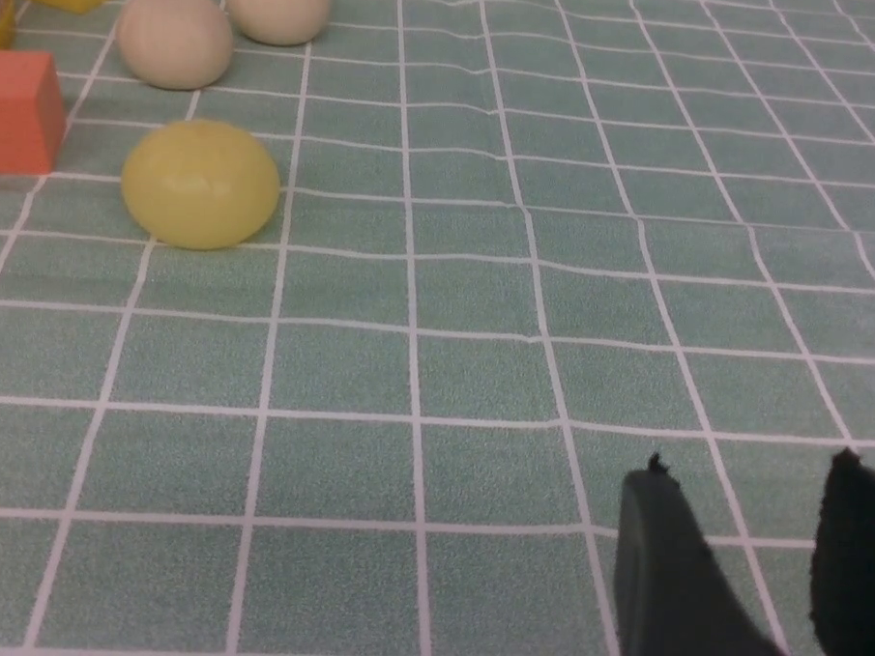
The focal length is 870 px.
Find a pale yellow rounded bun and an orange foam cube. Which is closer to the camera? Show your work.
Pale yellow rounded bun: at (173, 29), depth ≈ 39.2 cm
Orange foam cube: at (1, 99), depth ≈ 32.6 cm
Comparison: 32.6 < 39.2
Answer: orange foam cube
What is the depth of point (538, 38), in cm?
47.7
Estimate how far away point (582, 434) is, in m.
0.276
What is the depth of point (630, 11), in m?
0.512
